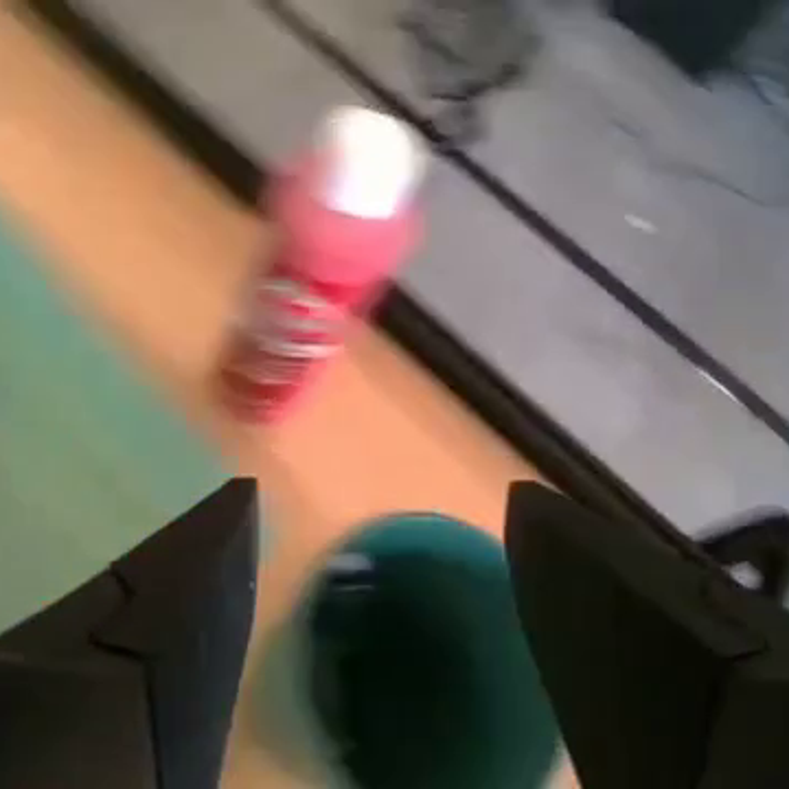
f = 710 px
Input: Which direction along each gripper axis, and how far, to get the fingertips on the tall pink bottle @ 342,211? Answer in cm. A rough figure will do.
Output: 0 centimetres to the left; 3 centimetres up; 15 centimetres forward
